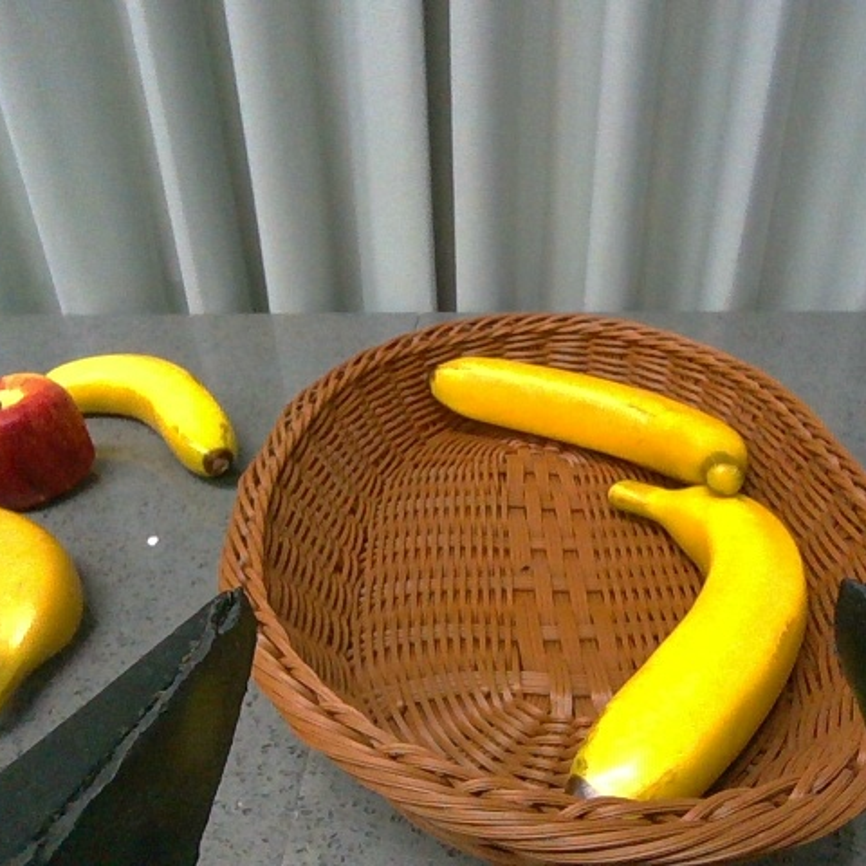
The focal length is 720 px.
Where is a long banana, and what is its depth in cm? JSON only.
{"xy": [617, 419], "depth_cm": 37.9}
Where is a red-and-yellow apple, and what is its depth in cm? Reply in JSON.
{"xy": [13, 437], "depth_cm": 36.7}
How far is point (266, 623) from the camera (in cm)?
22.1
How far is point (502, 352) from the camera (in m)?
0.44
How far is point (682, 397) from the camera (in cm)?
40.7
